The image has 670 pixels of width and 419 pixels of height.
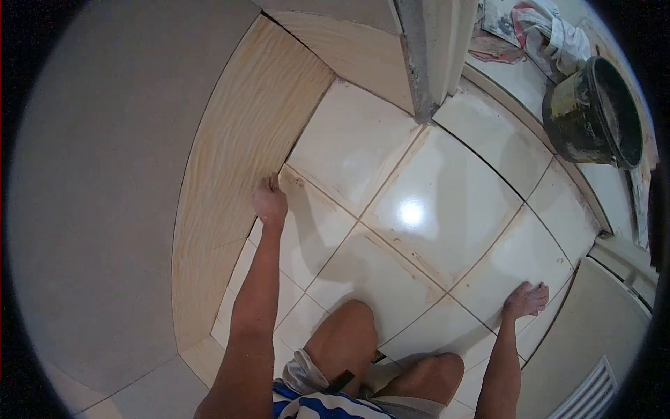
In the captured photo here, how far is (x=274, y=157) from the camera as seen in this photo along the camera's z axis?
54.3 centimetres

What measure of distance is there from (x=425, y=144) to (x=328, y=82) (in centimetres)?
28.5

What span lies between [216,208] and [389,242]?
43.6 cm

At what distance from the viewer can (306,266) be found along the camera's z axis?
0.628 meters

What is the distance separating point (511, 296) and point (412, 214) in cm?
36.2

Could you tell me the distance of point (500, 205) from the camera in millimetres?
393

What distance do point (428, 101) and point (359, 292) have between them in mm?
518

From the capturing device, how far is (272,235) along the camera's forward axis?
432 mm

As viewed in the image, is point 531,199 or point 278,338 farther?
point 278,338

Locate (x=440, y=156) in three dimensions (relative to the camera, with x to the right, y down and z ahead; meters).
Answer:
(0.235, -0.137, 0.433)

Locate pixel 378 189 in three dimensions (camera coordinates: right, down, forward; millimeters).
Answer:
(99, -68, 504)

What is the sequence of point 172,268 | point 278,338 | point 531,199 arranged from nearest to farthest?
point 531,199, point 172,268, point 278,338

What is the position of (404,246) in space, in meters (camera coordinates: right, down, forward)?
(0.165, 0.071, 0.502)

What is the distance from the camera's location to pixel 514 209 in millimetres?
379

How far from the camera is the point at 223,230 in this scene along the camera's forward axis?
1.835 feet

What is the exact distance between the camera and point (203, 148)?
329 millimetres

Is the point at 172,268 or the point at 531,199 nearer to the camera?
the point at 531,199

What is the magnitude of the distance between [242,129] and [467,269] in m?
0.598

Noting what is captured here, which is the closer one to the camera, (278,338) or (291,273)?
(291,273)

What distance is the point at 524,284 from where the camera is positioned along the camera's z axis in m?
0.375

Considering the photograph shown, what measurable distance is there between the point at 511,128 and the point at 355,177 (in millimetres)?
410

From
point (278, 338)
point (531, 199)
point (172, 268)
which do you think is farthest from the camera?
point (278, 338)

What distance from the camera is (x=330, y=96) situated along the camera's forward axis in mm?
488
